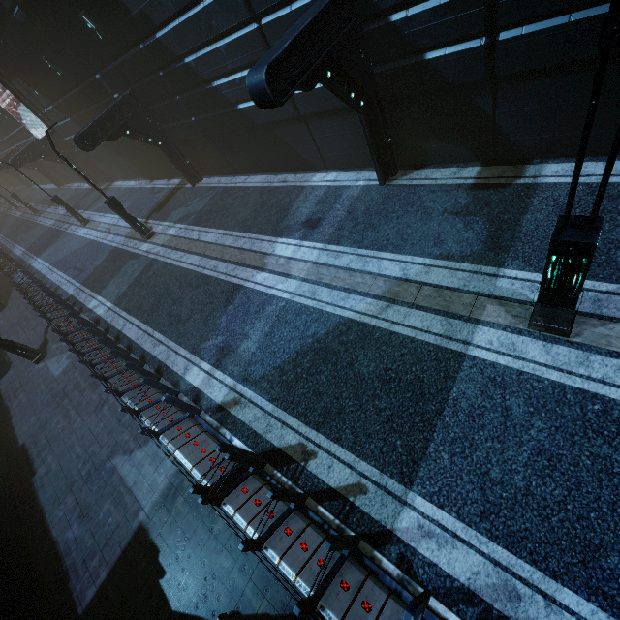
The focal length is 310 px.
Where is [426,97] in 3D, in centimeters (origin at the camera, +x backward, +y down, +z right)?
(-830, -569, 312)

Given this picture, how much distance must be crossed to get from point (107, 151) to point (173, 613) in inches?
1027

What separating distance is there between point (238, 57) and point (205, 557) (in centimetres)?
1369

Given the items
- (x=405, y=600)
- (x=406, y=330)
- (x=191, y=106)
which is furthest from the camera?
(x=191, y=106)

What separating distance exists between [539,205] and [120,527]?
12.7 m

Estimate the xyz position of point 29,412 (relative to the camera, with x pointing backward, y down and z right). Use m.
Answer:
(-12.16, 4.01, -11.00)

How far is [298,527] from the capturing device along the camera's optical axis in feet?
17.9

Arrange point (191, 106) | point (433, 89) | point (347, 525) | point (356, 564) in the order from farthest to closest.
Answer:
point (191, 106), point (433, 89), point (347, 525), point (356, 564)

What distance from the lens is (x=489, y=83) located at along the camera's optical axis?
734cm

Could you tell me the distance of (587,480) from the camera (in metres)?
4.54

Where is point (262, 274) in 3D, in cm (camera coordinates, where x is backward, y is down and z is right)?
(-1061, -121, -164)

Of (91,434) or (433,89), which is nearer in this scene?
(433,89)

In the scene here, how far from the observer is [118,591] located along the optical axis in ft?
21.9

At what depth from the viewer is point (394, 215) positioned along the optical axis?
368 inches

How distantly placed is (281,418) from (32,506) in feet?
27.9

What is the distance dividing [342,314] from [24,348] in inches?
569

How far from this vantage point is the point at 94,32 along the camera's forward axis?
12.8 metres

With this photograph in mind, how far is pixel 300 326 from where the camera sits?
854cm

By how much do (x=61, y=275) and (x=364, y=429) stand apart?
70.7 feet

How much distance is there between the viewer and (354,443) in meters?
6.25

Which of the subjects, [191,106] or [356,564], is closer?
[356,564]

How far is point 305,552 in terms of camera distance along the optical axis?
16.7 feet

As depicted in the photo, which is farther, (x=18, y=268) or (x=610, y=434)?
(x=18, y=268)
